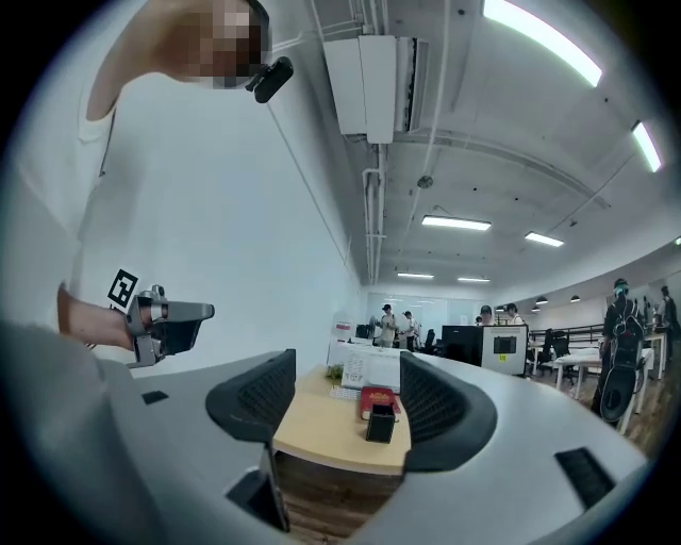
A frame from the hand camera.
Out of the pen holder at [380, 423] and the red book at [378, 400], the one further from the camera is the red book.
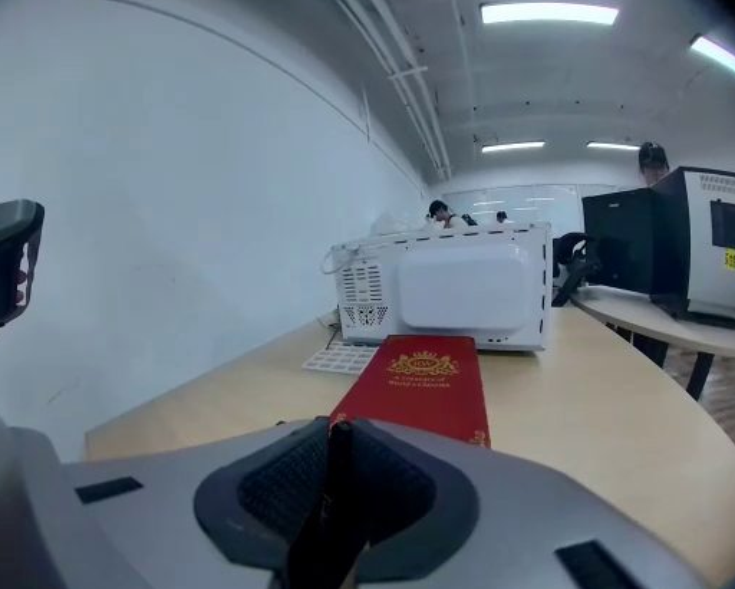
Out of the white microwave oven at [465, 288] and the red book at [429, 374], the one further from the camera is the white microwave oven.
